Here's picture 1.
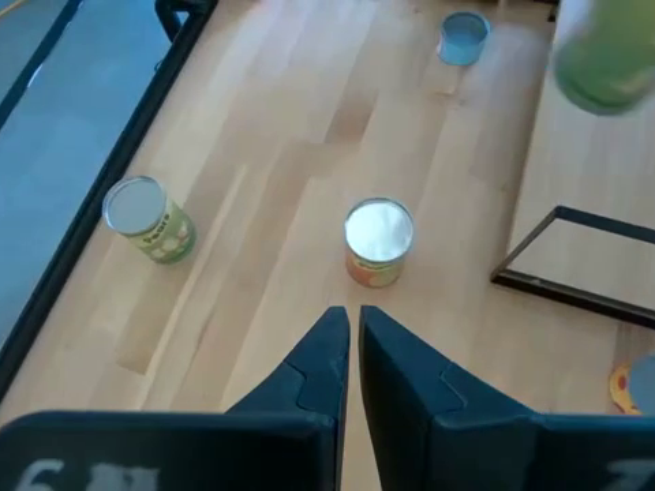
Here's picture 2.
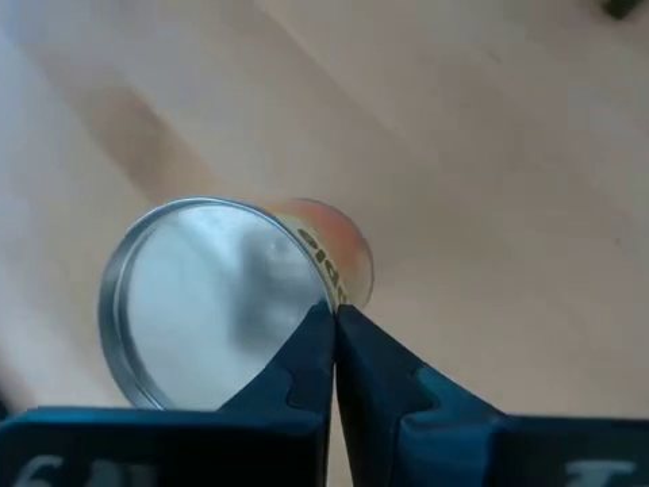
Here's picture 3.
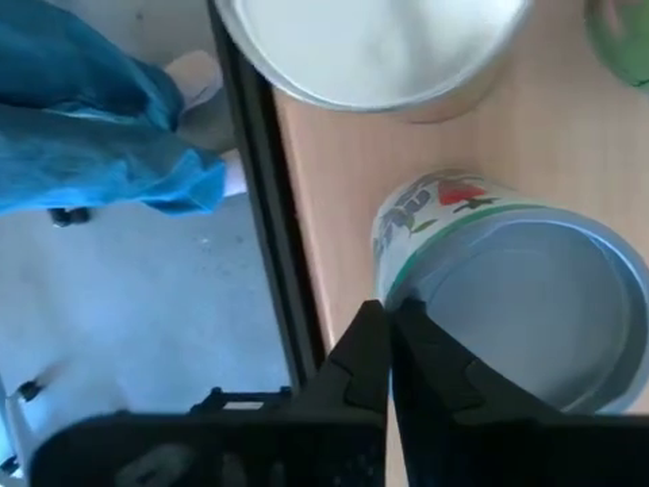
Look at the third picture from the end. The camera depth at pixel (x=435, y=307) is 49.5 centimeters.
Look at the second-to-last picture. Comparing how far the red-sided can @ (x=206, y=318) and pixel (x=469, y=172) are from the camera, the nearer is the red-sided can @ (x=206, y=318).
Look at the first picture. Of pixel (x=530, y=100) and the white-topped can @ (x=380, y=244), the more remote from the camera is pixel (x=530, y=100).
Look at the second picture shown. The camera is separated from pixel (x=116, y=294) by 12.0 centimeters.
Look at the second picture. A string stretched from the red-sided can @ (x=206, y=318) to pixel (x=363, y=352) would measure 6.0 centimeters.
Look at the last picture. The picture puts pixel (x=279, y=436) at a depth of 3.5 centimeters.
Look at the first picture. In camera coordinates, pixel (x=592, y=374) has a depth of 46.2 centimeters.
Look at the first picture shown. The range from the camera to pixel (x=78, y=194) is 151.2 centimeters.
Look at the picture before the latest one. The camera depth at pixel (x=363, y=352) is 7.9 centimeters.
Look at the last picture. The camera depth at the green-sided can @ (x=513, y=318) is 10.7 centimeters.
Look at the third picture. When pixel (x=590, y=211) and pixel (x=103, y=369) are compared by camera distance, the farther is pixel (x=103, y=369).
